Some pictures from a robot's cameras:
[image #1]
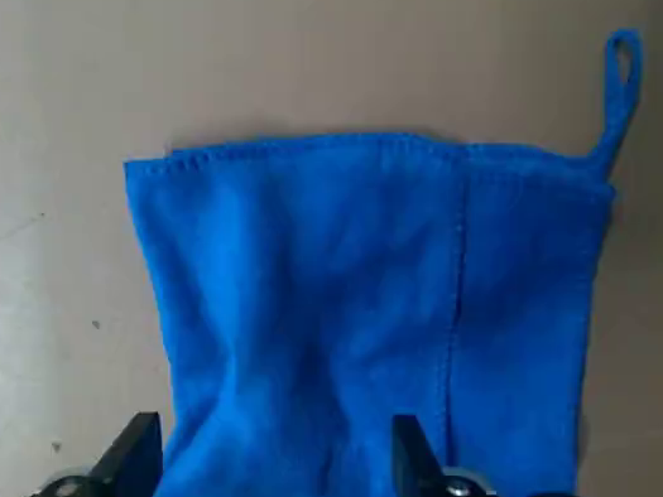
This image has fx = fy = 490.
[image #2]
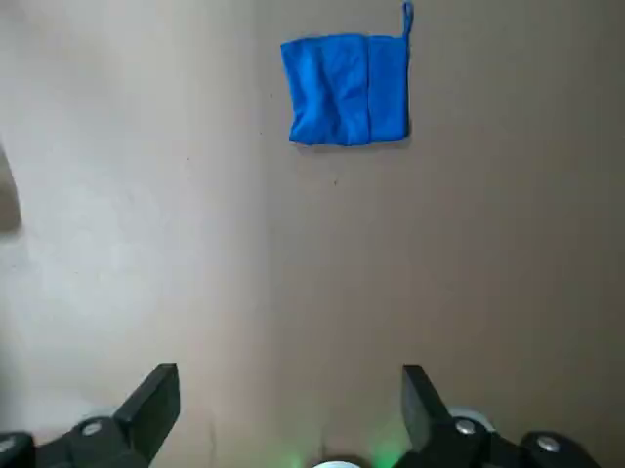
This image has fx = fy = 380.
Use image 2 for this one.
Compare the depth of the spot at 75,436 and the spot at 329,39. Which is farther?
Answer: spot at 329,39
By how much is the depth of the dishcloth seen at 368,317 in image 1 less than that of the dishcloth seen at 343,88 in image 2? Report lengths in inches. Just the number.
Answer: 13.7
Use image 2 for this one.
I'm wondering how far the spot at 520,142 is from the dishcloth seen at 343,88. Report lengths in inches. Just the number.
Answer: 10.7
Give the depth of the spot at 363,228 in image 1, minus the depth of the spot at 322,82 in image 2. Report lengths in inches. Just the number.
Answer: -13.7
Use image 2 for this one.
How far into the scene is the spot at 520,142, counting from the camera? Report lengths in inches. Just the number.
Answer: 21.8
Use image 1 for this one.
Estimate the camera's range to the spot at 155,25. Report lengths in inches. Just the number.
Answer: 6.6
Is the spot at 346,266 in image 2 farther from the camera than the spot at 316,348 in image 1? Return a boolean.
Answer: true
